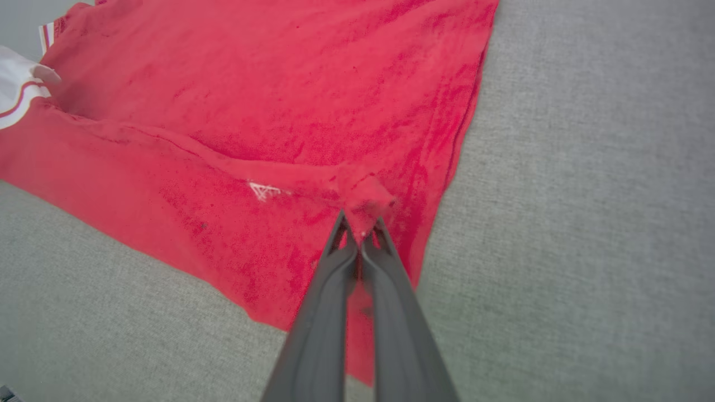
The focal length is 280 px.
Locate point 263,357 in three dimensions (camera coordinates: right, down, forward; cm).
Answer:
(-4.5, 7.9, 13.1)

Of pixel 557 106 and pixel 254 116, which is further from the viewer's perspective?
pixel 254 116

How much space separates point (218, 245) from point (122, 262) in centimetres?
7.1

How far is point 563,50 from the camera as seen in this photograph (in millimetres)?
160

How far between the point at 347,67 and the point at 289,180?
89mm

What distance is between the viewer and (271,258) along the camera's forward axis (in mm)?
144

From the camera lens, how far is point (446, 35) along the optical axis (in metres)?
0.174

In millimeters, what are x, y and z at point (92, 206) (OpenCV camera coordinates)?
(-183, 7, 182)

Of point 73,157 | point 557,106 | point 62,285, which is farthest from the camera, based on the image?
point 73,157

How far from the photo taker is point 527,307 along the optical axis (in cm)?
11.6

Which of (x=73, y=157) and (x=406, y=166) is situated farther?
(x=73, y=157)

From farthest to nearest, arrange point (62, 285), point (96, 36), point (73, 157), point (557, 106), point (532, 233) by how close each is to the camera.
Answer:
point (96, 36) → point (73, 157) → point (62, 285) → point (557, 106) → point (532, 233)

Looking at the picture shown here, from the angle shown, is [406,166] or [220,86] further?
[220,86]

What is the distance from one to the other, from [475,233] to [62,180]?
28.5 centimetres

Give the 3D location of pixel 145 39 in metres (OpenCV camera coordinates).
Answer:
(-0.191, -0.143, 0.239)

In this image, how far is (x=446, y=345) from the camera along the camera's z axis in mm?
118

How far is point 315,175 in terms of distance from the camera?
13.9cm

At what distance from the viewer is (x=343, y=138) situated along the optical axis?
15.8 cm

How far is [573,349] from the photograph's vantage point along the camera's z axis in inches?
4.28

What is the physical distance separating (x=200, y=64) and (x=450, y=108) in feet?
0.621

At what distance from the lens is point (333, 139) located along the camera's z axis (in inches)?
6.25

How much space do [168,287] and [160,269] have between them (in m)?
0.013

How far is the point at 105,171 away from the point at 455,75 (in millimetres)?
242
